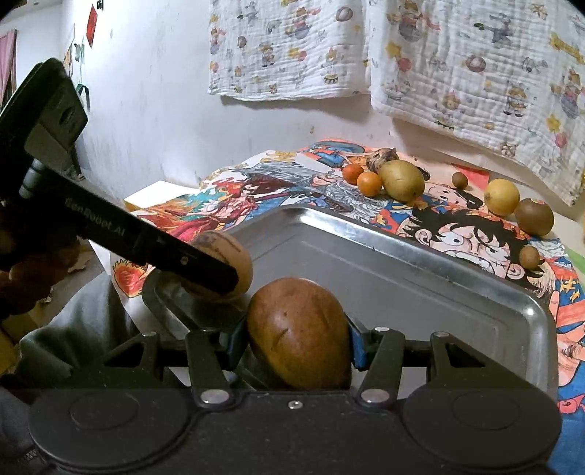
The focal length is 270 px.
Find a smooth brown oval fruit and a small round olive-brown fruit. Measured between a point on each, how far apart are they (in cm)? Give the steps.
Smooth brown oval fruit: at (297, 323), depth ≈ 10.8 cm
Small round olive-brown fruit: at (529, 253), depth ≈ 21.5 cm
Offset in the image plane ≈ 25.2 cm
Depth offset = 21.5 - 10.8 = 10.7 cm
Straight-line distance = sqrt(offset in the image plane^2 + depth offset^2) = sqrt(25.2^2 + 10.7^2) = 27.4 cm
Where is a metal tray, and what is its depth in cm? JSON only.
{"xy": [387, 279], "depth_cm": 22.2}
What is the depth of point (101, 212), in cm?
9.6
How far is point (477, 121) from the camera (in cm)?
35.5
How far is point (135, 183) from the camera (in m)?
1.48
